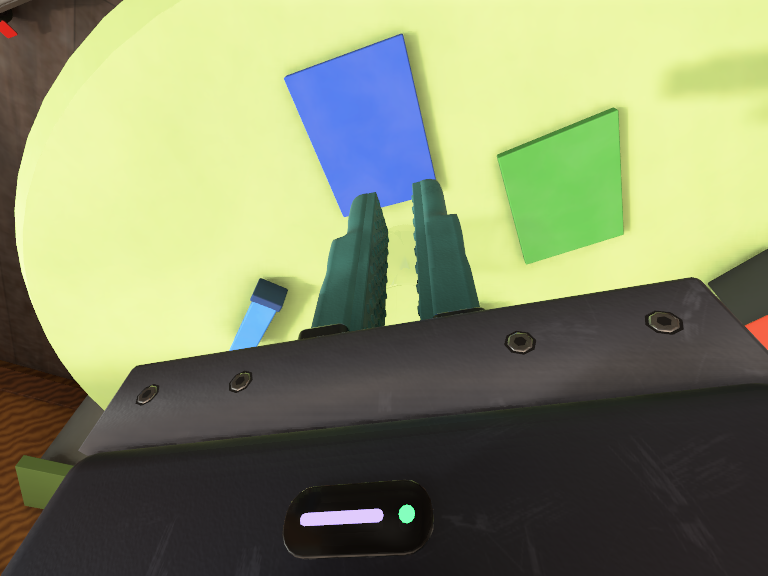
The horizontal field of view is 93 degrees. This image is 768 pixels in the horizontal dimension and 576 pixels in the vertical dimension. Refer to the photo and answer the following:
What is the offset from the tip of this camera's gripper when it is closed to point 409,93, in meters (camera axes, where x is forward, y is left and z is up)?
(0.108, -0.012, 0.104)

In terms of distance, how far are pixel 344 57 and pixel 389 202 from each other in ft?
0.36

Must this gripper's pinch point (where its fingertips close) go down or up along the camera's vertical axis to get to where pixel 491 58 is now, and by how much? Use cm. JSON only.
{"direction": "up", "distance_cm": 12.4}

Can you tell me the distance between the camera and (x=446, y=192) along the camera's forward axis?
31.5 centimetres

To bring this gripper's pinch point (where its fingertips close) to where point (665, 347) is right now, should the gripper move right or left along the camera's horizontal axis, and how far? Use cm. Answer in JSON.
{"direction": "right", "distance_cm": 3.4}

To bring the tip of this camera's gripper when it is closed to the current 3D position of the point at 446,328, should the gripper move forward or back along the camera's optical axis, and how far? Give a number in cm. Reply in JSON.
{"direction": "back", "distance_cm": 8.4}

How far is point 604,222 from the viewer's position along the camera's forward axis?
0.32 metres

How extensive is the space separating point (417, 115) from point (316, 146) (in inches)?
3.16

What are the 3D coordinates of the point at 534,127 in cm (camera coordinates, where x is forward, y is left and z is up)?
(27.7, -11.4, 12.2)

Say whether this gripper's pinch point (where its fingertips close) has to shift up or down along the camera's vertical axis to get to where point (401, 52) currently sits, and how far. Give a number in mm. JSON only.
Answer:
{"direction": "up", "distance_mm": 123}

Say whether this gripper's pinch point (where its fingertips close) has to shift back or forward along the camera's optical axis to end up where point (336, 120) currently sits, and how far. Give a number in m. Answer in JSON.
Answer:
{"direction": "forward", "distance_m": 0.122}

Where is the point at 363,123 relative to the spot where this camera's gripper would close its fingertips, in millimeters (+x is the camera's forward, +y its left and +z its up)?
(122, 22, 90)

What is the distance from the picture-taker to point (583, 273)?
0.37 metres

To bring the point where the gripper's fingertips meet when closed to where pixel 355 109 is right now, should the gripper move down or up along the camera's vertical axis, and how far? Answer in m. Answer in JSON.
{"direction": "up", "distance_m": 0.097}

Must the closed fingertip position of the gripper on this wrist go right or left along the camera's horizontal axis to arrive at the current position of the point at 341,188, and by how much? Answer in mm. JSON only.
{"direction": "left", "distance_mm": 42}

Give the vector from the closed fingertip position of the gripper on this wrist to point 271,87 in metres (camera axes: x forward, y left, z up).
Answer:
(0.115, 0.088, 0.113)

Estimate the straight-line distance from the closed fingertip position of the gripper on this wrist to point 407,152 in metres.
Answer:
0.15

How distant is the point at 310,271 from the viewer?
1.238ft

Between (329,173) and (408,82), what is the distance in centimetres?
9.1

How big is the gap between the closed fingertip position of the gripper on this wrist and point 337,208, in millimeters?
189
